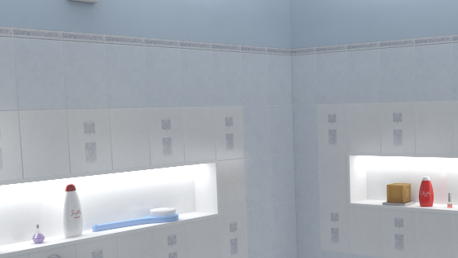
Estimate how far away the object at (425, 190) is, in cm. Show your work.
Edge pixels: (426, 177), (426, 207)
Real span ≈ 18.8 cm
Span in the image = 207 − 177 = 30 px
Focal length ≈ 720 px
Distance from the camera = focal length × real span / span in the image = 720 × 18.8 / 30 = 451.2 cm
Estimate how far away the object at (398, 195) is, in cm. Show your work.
Edge pixels: (386, 193), (411, 193)
Real span ≈ 15.8 cm
Span in the image = 411 − 386 = 25 px
Distance from the camera = focal length × real span / span in the image = 720 × 15.8 / 25 = 455.0 cm
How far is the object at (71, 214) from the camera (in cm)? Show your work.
Edge pixels: (69, 183), (73, 237)
Real span ≈ 27.8 cm
Span in the image = √((73 − 69)² + (237 − 183)²) = 54 px
Distance from the camera = focal length × real span / span in the image = 720 × 27.8 / 54 = 370.7 cm
